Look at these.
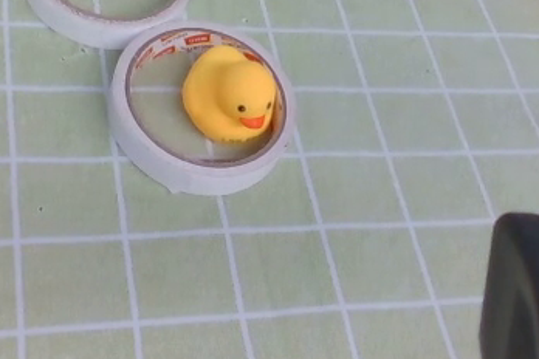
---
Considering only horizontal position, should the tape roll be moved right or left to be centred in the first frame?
right
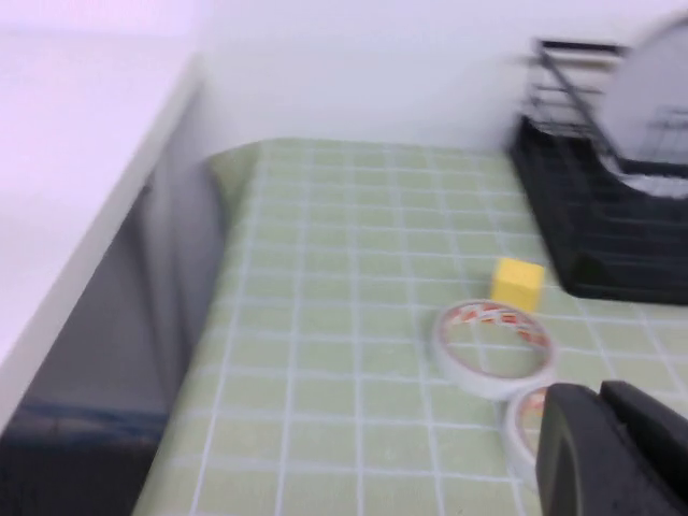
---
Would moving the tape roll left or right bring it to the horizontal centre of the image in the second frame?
left
